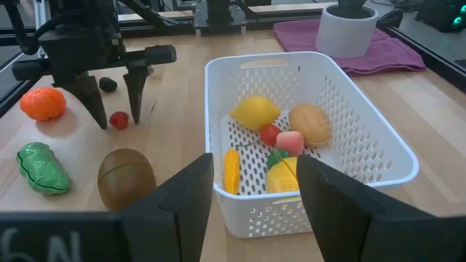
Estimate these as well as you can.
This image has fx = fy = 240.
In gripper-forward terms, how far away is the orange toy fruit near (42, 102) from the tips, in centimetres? 22.8cm from the fingertips.
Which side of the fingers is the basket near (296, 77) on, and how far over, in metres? About 0.073m to the right.
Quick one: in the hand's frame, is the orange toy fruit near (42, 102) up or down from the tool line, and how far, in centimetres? Move the gripper 2.6cm down.
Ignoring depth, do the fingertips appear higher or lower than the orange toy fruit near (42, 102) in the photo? The fingertips are lower in the photo.
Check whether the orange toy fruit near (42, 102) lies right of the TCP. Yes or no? No.
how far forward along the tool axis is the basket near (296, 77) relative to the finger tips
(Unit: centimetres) 21.8cm or so.
